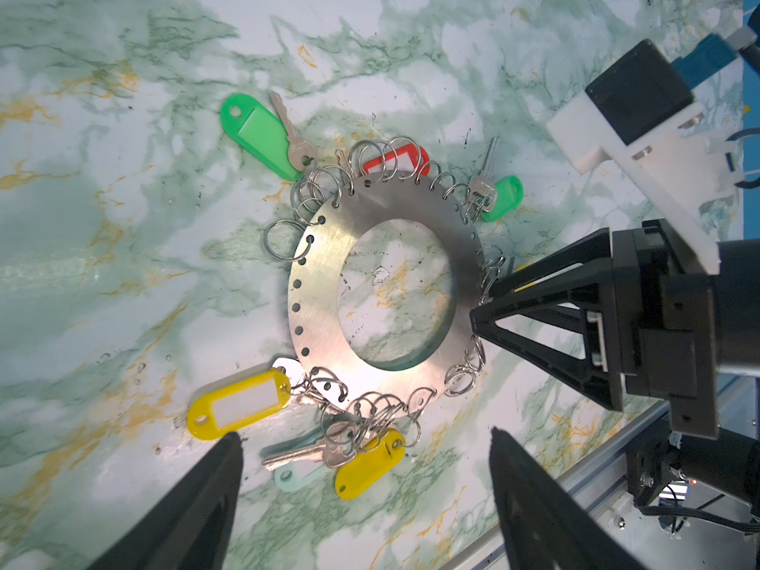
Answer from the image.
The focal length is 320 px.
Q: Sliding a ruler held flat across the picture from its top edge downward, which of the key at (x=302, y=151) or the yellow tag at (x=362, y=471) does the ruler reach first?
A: the key
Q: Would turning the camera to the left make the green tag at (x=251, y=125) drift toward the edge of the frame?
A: no
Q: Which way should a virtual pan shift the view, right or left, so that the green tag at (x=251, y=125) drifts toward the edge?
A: right
